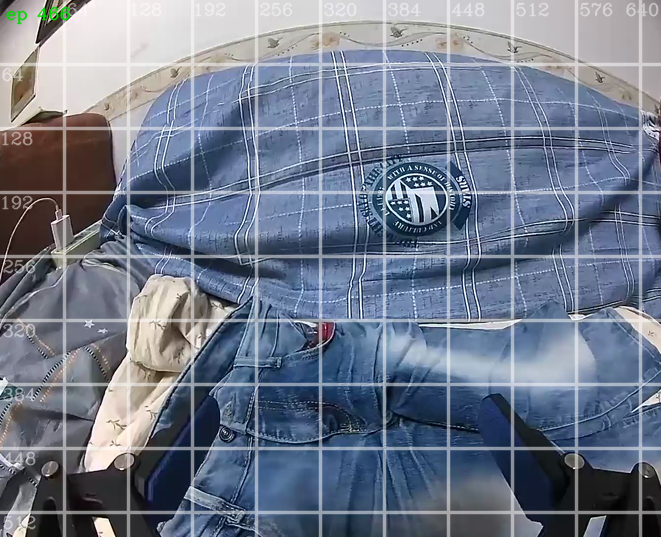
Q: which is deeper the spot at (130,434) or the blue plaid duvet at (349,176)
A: blue plaid duvet at (349,176)
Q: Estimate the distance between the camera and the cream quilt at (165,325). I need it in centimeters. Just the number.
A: 31.8
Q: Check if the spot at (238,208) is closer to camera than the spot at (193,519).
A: No
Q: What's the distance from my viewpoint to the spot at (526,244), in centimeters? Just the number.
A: 36.0
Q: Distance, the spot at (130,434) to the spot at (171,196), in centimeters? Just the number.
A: 37.9
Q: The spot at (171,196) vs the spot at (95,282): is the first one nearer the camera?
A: No
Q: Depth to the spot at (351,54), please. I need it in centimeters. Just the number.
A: 42.8
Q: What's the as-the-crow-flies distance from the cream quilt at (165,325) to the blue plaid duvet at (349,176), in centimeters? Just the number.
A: 31.5
